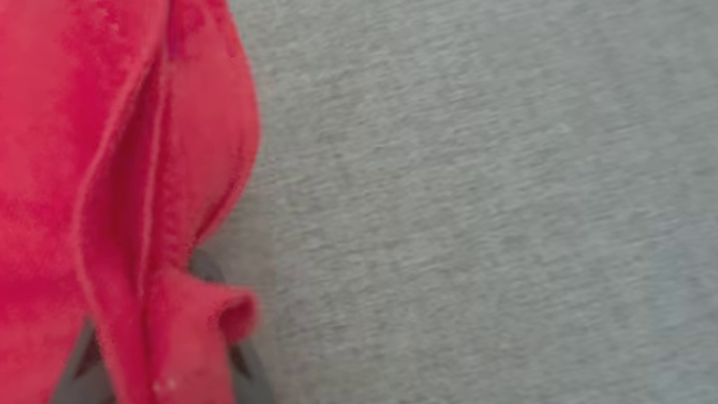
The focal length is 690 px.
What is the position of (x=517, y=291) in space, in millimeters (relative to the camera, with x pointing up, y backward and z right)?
(-17, -138, 29)

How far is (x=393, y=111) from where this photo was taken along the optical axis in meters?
0.15

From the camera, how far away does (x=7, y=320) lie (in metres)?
0.11

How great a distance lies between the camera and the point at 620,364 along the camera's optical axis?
137mm

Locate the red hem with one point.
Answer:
(143, 259)

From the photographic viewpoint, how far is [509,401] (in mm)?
130

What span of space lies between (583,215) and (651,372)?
0.03 m

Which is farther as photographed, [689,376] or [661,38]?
[661,38]

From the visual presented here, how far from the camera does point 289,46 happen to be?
14.8cm

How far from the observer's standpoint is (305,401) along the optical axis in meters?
0.12

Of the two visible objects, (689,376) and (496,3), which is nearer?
(689,376)

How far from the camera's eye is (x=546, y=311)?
13.7 cm

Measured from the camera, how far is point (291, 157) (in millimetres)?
138

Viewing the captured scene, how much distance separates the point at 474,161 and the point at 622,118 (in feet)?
0.11

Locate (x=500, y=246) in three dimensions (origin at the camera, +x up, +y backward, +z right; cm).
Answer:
(-0.9, -14.0, 2.6)

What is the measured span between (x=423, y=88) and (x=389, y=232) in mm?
33

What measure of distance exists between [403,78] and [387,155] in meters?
0.02
